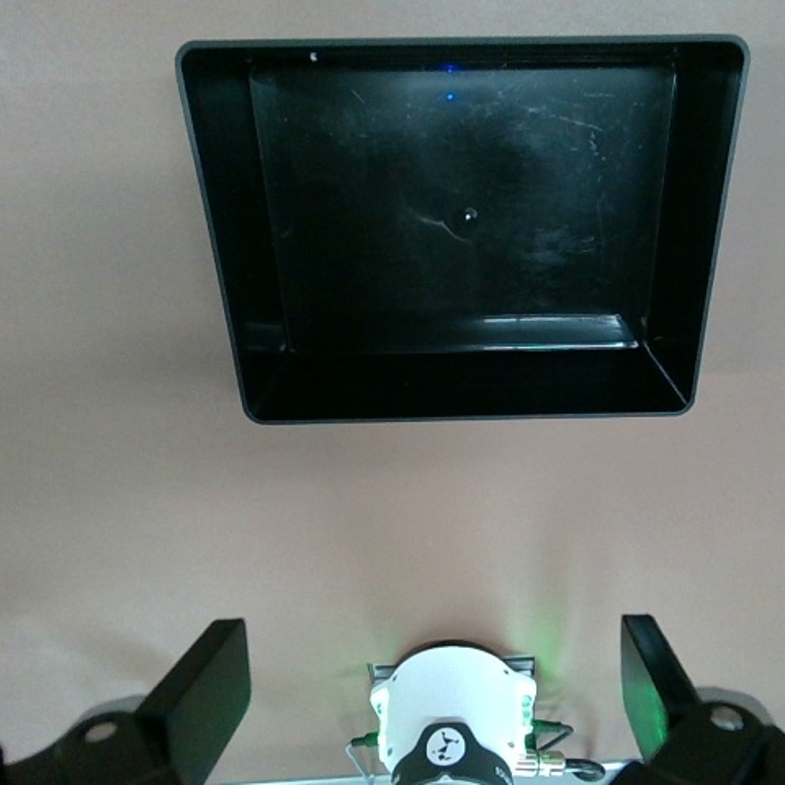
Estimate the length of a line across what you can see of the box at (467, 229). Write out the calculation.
Real size ≈ 32.9 cm
Endpoints: (211, 232), (718, 228)
Size in pixels = √((718 − 211)² + (232 − 228)²) = 507 px
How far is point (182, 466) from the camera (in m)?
0.587
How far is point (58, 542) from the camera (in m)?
0.625
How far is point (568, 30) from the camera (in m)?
0.428
